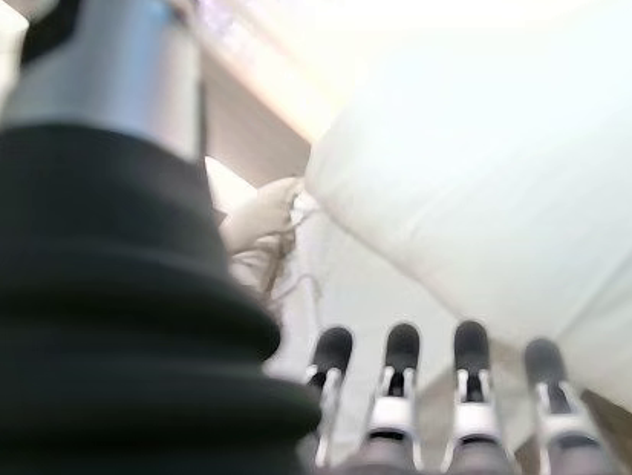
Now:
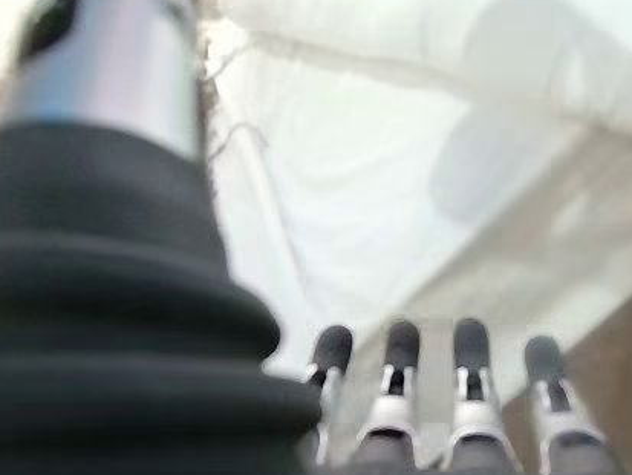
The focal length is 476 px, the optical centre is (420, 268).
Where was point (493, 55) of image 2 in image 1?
[447, 281]
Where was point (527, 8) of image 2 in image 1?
[459, 265]
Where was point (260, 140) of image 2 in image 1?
[317, 290]
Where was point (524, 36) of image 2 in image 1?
[458, 278]
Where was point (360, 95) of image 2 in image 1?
[381, 275]
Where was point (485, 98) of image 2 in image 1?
[447, 301]
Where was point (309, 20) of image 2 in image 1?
[356, 219]
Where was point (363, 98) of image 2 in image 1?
[383, 278]
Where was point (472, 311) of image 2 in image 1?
[431, 446]
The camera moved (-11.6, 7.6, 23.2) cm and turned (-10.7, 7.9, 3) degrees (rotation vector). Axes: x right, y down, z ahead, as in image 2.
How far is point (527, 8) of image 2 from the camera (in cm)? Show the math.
Same point in image 1: (459, 265)
Lens distortion: too large to triangulate
Estimated depth ≈ 36.5 cm
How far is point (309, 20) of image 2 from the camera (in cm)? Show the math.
Same point in image 1: (356, 219)
Lens distortion: too large to triangulate
Estimated depth ≈ 67.3 cm
